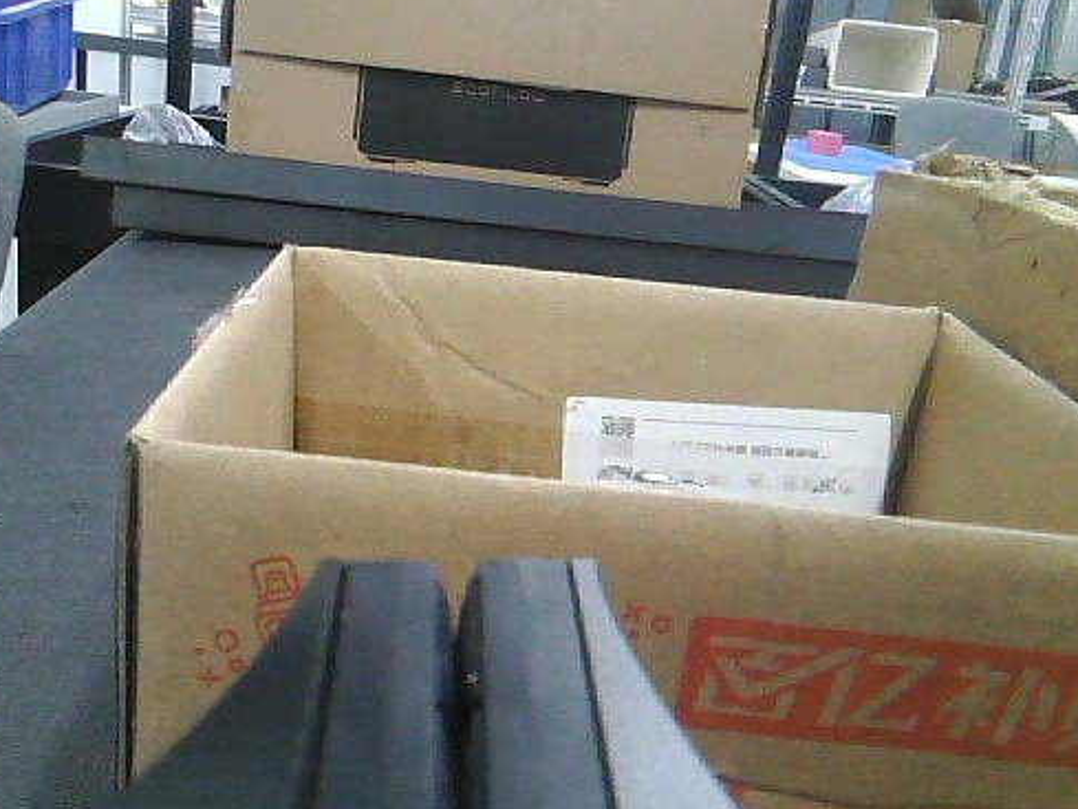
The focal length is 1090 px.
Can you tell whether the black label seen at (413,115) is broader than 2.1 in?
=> Yes.
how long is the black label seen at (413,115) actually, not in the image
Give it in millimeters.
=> Around 249 mm, longest side.
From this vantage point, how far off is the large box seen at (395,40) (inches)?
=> The camera is 38.2 in from the large box seen at (395,40).
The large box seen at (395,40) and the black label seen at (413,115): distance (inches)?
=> About 2.7 in.
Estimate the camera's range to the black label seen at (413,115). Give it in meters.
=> I'd estimate 0.997 m.
